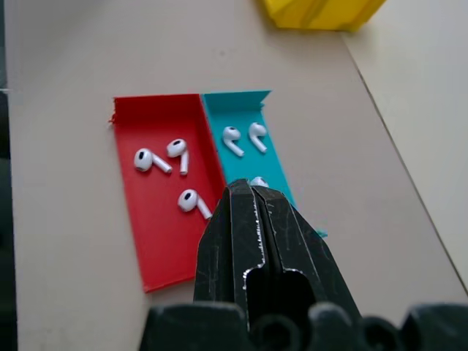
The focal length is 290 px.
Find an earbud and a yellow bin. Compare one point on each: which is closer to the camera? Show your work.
Earbud: pixel (189, 199), depth ≈ 23.2 cm
Yellow bin: pixel (327, 14), depth ≈ 37.2 cm
Depths: 23.2 < 37.2
Answer: earbud
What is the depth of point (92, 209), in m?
0.221
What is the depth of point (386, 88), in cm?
39.2
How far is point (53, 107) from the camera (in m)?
0.243
